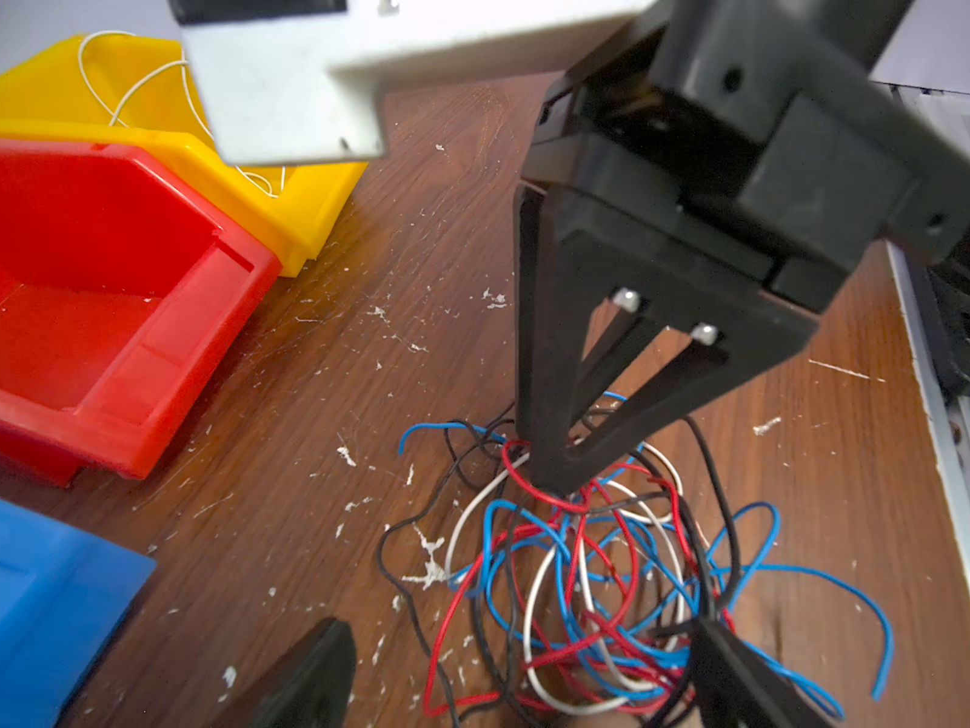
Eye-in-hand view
Input: In this wrist-cam shot, is the yellow plastic bin seen at (39, 104) on the left or the right side of the fingers?
1) left
2) right
Output: 1
Input: How far left/right must the TCP travel to sit in line with the blue bin seen at (36, 587)?
1) left by 12.3 cm
2) right by 12.3 cm
Output: 1
Input: How far does the blue bin seen at (36, 587) lie from the point of view of this shot?
1) 30.8 cm
2) 10.4 cm
3) 14.9 cm
4) 21.5 cm
Output: 2
Input: How far left/right must the TCP travel to sit in line with the red plastic bin seen at (100, 284)?
1) left by 24.2 cm
2) right by 24.2 cm
Output: 1
